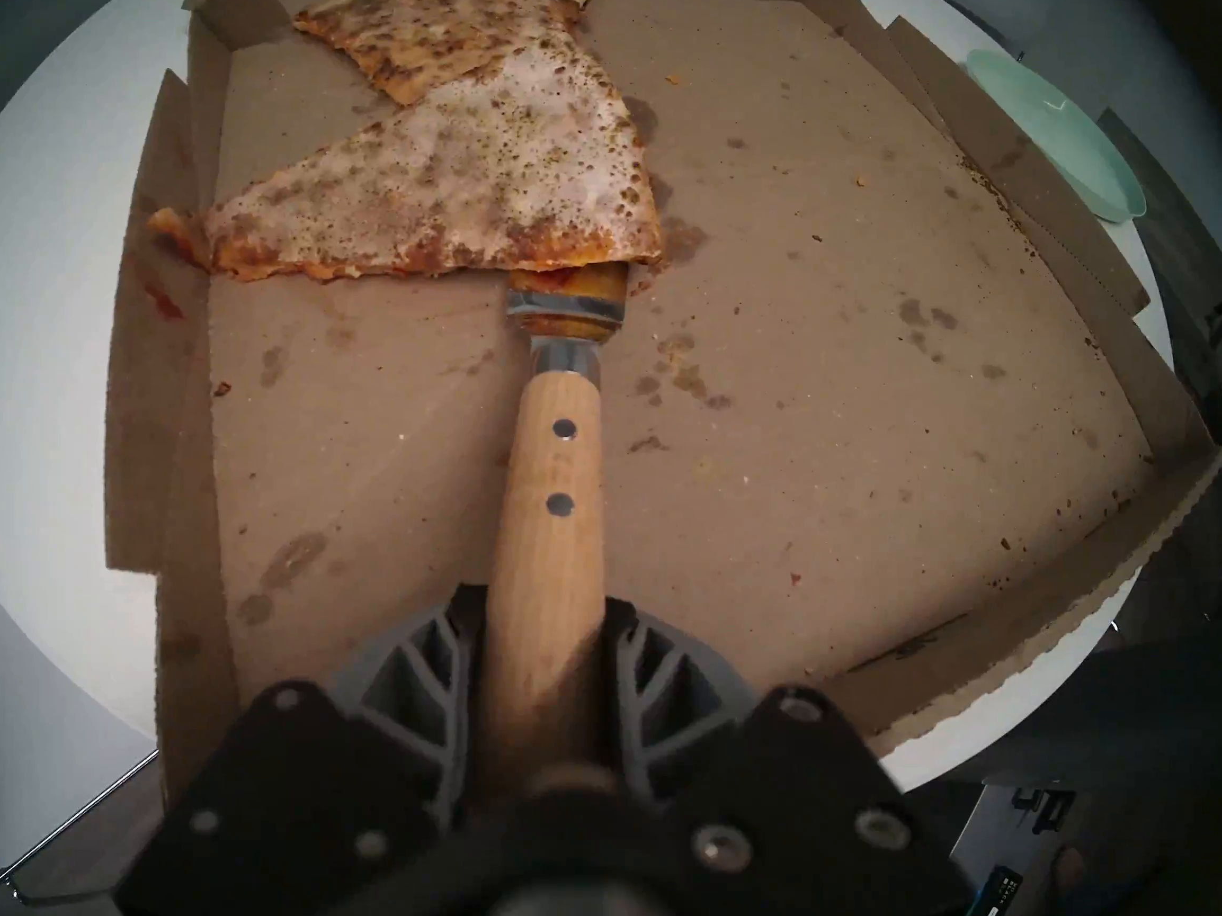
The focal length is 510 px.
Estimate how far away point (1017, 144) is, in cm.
21.7
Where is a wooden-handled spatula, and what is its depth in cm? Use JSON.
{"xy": [546, 593], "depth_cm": 10.7}
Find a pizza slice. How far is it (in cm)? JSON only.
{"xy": [428, 27], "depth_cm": 24.5}
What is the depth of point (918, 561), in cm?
16.5
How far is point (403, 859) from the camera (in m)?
0.05
